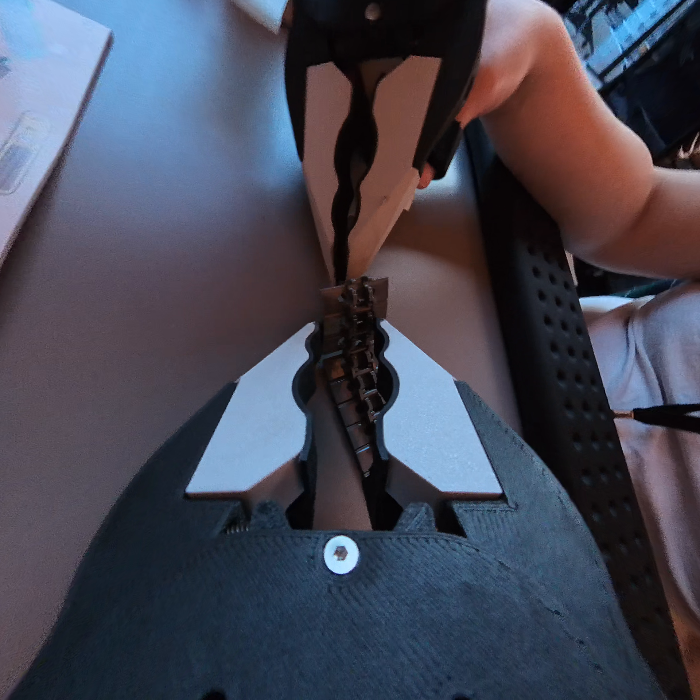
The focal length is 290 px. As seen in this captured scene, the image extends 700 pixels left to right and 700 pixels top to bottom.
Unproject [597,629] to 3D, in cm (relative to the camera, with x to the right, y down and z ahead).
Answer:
(3.8, 4.3, 4.5)

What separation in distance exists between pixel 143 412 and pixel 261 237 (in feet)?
0.335

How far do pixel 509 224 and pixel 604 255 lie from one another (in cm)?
14.9

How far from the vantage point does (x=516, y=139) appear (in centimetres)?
23.2

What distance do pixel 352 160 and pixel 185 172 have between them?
0.284 feet

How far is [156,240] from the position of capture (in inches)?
5.29

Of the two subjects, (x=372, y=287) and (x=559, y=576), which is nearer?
(x=559, y=576)

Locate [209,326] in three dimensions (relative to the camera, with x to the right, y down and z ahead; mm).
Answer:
(-65, -11, 134)

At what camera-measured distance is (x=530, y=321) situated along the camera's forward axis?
0.221 meters

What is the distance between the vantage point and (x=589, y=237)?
0.294m

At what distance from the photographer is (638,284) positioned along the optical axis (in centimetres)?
121.4

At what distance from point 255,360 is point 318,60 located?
0.144 metres

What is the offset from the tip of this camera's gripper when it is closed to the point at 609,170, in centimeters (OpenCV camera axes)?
(21.8, -13.6, 9.4)

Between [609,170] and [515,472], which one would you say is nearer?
[515,472]

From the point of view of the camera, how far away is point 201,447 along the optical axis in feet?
0.241

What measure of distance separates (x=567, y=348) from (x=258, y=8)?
33.8 centimetres

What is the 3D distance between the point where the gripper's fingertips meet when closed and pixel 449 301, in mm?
100

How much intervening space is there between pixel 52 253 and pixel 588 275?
1904 mm

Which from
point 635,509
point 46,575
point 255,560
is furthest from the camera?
point 635,509

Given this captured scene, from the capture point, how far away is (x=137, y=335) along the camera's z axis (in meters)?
0.121

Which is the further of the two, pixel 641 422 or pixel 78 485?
pixel 641 422

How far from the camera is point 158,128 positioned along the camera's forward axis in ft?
0.491

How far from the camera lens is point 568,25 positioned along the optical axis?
3.484 metres

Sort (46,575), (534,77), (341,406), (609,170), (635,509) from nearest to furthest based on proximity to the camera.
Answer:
1. (46,575)
2. (341,406)
3. (534,77)
4. (635,509)
5. (609,170)

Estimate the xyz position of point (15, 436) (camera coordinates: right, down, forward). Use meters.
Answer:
(-0.110, 0.029, 0.097)

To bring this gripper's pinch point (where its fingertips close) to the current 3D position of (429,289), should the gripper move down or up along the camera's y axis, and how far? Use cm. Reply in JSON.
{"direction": "up", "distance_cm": 2.9}

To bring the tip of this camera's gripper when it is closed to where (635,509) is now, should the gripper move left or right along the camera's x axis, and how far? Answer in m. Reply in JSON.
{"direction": "right", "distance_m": 0.207}
